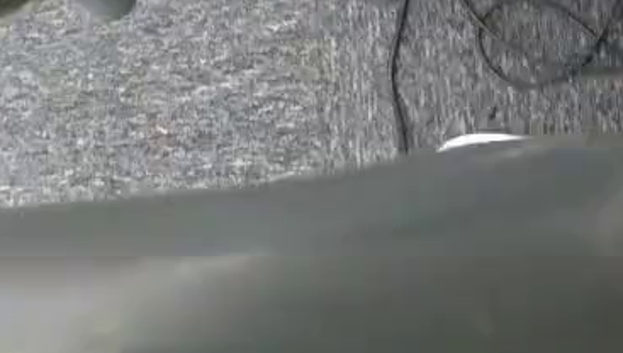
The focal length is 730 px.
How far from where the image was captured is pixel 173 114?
0.506 m

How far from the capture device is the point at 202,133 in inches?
19.57

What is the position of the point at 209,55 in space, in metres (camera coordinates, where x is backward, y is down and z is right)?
(-0.503, -0.085, -0.072)

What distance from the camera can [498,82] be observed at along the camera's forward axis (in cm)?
44.5

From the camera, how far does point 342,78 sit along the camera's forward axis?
18.64 inches

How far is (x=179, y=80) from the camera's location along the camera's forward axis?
508 millimetres

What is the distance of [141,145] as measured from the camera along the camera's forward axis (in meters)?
0.509

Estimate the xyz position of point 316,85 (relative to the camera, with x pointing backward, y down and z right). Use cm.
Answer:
(-47.8, -6.0, 0.1)

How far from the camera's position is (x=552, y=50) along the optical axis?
0.440m

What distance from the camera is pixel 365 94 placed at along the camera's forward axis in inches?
18.41

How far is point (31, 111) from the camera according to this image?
0.537 m
